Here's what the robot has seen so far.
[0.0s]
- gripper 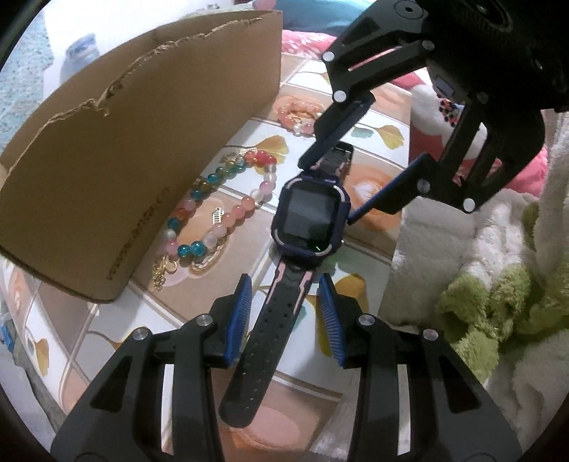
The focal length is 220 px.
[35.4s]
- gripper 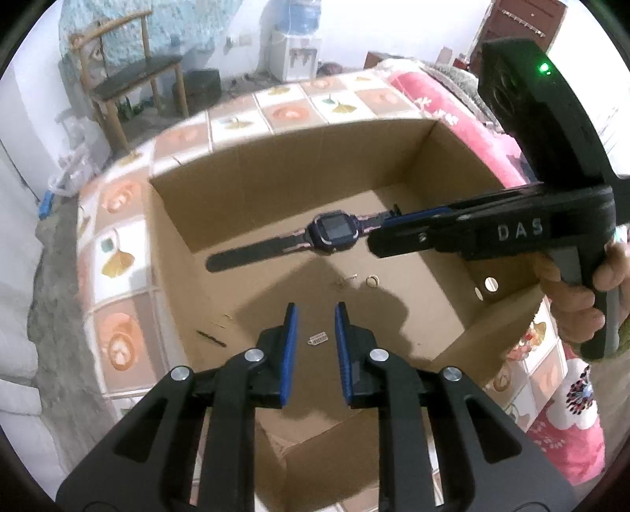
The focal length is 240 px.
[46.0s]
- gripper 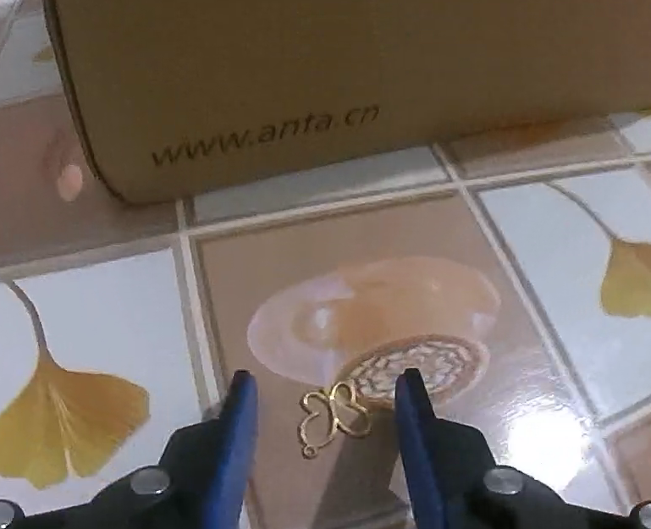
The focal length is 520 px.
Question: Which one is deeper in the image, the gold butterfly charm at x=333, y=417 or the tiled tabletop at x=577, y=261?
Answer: The tiled tabletop.

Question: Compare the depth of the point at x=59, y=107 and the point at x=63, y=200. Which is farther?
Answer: The point at x=59, y=107.

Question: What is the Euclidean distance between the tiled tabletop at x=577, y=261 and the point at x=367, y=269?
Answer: 76 millimeters.

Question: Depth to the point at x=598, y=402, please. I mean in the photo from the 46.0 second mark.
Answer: 136 millimeters.

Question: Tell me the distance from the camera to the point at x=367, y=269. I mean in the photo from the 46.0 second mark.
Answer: 160 millimeters.

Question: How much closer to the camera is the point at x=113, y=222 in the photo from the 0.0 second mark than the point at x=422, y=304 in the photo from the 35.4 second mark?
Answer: 138 millimeters.

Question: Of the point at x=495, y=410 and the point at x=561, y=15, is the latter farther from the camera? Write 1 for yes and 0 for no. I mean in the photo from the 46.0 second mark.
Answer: 1

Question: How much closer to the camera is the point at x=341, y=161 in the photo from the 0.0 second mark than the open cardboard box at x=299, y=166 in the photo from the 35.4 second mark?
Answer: 53 millimeters.

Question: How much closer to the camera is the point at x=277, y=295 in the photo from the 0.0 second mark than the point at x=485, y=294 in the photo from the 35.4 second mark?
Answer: 127 millimeters.

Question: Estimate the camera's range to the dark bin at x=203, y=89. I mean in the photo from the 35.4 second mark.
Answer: 959 millimeters.

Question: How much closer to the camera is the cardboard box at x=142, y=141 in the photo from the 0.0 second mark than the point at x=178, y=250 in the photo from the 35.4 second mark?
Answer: 67 millimeters.

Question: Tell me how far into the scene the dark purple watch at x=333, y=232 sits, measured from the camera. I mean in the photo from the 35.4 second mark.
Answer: 248 millimeters.

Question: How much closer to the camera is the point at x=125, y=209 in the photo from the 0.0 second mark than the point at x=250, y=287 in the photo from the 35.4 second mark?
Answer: 117 millimeters.

